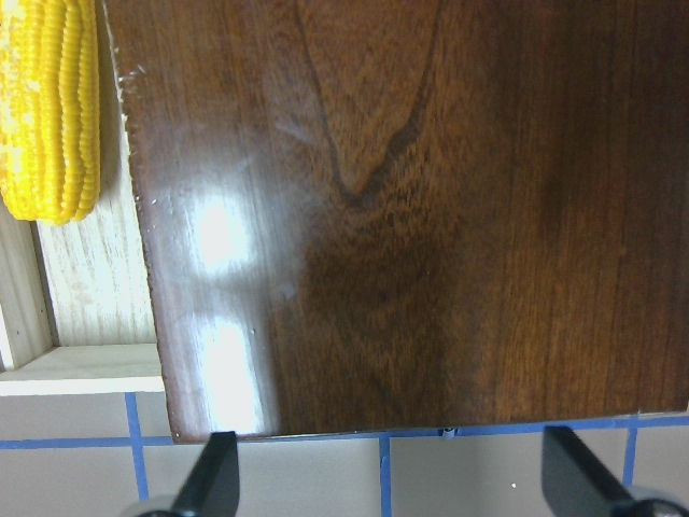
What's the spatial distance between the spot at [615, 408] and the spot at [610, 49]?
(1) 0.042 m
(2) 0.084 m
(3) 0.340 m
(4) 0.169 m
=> 4
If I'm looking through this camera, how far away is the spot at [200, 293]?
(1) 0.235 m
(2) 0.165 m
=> 1
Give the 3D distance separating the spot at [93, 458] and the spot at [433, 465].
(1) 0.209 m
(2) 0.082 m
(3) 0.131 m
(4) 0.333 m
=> 4
